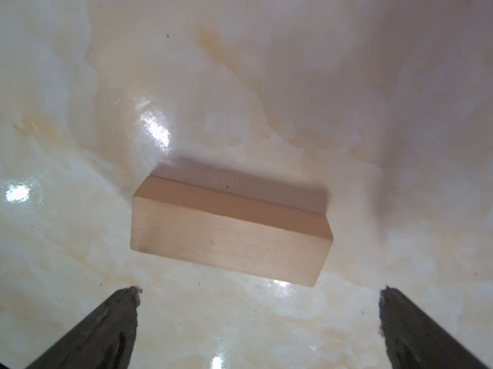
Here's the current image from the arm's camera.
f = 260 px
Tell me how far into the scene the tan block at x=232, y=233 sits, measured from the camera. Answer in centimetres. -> 9.5
